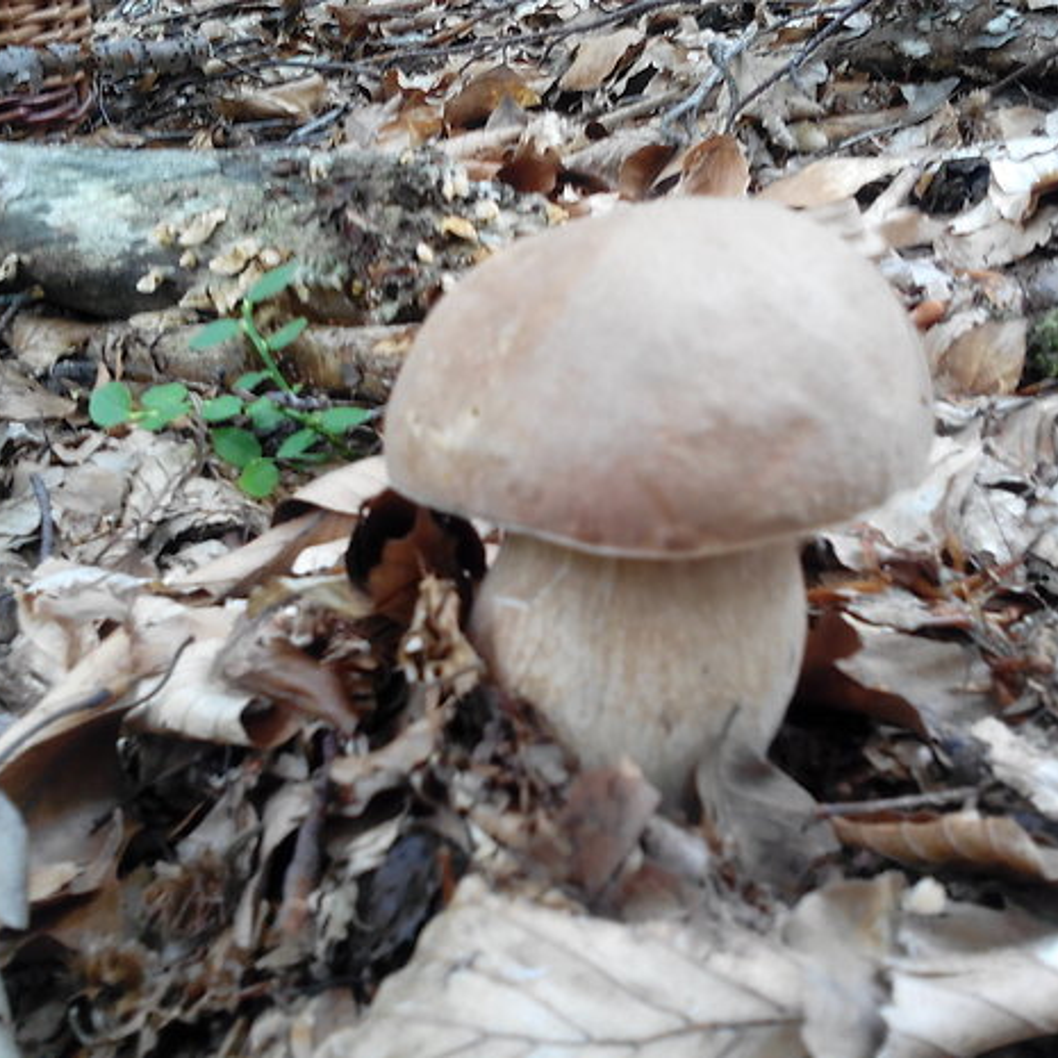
which of the thick white stem at 647,649 and the small green plant at 249,403 does the camera see from farther away
Options: the thick white stem | the small green plant
the small green plant
What's the extra depth of the spot at pixel 285,208 beyond the mushroom at 658,458?
Options: 0.31 m | 0.07 m | 0.15 m
0.31 m
The spot at pixel 697,428 — depth?
Options: 0.41 m | 0.23 m
0.23 m
At what distance from the camera does the spot at pixel 180,349 appear?
Options: 0.53 m | 1.05 m
0.53 m
Please verify whether the lens is less than 0.23 m from the spot at pixel 927,640.
Options: No | Yes
No
Give me the direct distance from the mushroom at 658,458 to the thick white stem at 647,649.
Options: 0.06 m | 0.02 m | 0.03 m
0.06 m
how far is it the spot at pixel 180,349 to the small green plant at 249,403
Options: 0.05 m | 0.17 m | 0.10 m | 0.03 m
0.05 m
